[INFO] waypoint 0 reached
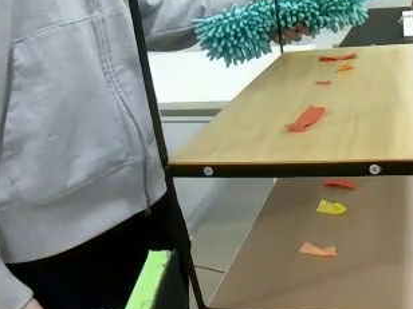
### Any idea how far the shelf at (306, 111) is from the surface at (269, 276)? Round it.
Roughly 17 centimetres in a straight line.

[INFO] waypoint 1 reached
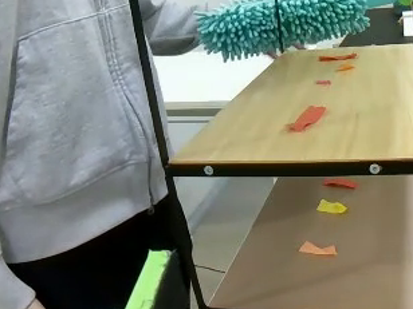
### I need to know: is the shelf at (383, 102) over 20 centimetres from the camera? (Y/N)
Y

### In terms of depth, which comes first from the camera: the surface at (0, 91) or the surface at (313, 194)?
Looks like the surface at (0, 91).

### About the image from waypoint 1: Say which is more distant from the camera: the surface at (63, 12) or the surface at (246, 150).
The surface at (63, 12) is more distant.

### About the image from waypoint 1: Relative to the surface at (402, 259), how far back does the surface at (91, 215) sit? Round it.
The surface at (91, 215) sits 12 centimetres further back.

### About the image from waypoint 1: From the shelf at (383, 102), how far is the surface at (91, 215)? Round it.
They're about 36 centimetres apart.

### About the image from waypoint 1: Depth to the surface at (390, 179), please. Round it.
That's 62 centimetres.

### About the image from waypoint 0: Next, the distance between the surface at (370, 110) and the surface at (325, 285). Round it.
Straight line: 18 centimetres.

